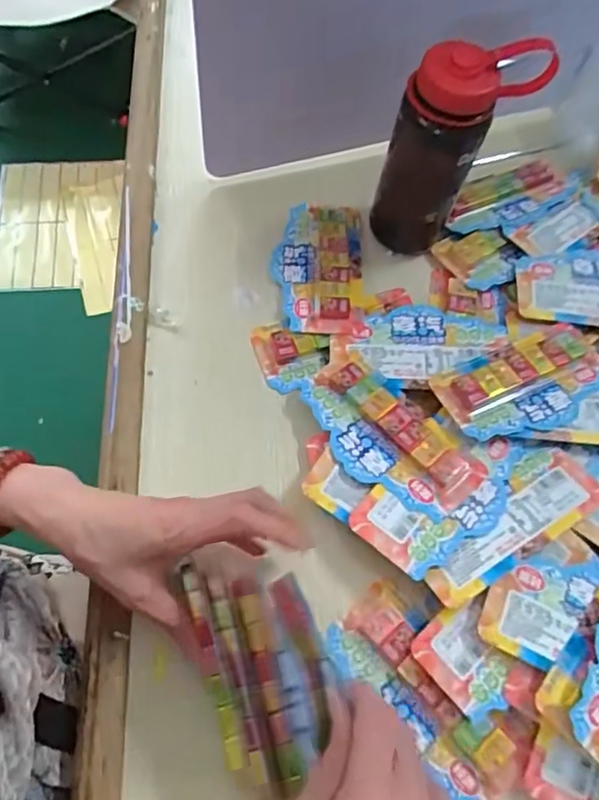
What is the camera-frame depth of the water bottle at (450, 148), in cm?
46.0
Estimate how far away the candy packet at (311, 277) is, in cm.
52.0
